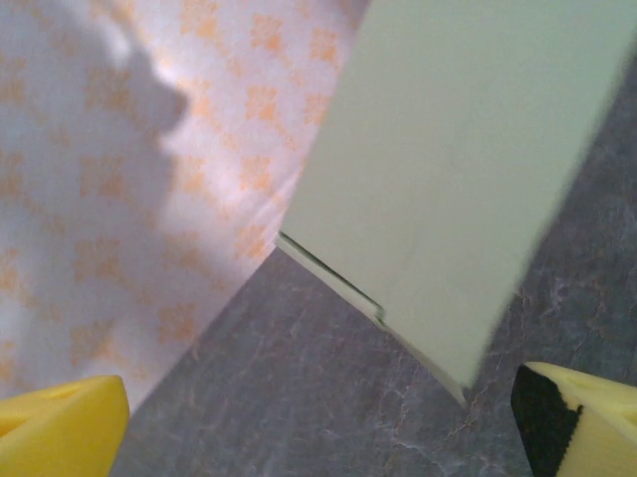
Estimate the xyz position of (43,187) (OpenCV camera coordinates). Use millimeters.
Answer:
(-282, -54, 404)

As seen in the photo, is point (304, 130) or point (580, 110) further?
point (304, 130)

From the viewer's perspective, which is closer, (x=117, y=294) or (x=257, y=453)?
(x=257, y=453)

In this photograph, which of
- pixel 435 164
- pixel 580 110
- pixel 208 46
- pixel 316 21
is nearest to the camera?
pixel 580 110

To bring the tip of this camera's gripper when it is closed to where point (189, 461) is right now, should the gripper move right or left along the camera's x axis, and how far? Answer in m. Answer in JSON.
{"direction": "left", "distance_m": 0.118}

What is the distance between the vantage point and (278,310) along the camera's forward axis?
0.45 metres

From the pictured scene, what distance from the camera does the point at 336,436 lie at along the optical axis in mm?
295

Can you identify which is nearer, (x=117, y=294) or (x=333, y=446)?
(x=333, y=446)

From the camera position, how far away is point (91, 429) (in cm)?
8.1

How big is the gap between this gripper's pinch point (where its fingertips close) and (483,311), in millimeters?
49

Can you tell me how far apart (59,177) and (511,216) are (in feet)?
1.47

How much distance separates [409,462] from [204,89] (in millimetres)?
454

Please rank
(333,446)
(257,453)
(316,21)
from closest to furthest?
(333,446) → (257,453) → (316,21)

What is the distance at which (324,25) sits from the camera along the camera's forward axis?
577mm

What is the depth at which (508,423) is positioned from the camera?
0.23m

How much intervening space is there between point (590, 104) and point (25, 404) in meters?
0.14

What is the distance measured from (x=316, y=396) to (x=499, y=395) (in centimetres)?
14.9

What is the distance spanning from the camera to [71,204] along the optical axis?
0.42 meters

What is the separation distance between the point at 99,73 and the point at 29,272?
22.6 cm

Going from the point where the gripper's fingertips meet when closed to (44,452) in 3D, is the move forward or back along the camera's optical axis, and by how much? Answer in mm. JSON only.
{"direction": "back", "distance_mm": 25}

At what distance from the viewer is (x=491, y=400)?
0.821ft

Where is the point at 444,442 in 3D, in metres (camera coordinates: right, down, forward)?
(0.084, 0.130, 0.248)

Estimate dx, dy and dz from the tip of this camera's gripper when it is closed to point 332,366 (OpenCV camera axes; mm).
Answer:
(16, 78, 254)

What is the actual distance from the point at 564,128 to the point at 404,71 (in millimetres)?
79

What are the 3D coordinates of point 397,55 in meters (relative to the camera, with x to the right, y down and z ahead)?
(0.036, -0.080, 0.169)

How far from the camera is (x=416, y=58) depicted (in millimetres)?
158

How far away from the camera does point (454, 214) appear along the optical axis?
123 millimetres
